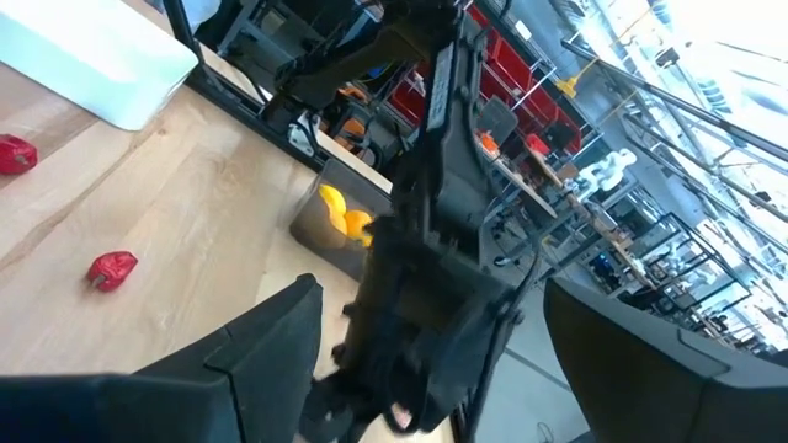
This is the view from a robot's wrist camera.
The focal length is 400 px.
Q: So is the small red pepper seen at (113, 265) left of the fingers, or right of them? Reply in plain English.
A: With respect to the fingers, the small red pepper seen at (113, 265) is located on the left.
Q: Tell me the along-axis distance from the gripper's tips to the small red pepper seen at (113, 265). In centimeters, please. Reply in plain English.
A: The forward offset of the small red pepper seen at (113, 265) from the gripper's fingertips along the gripper's axis is 19.8 centimetres.
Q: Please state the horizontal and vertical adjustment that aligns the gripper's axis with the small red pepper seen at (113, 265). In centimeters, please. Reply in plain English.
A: To center the small red pepper seen at (113, 265) on the tool axis, the gripper moves 24.5 centimetres left and 9.1 centimetres down.
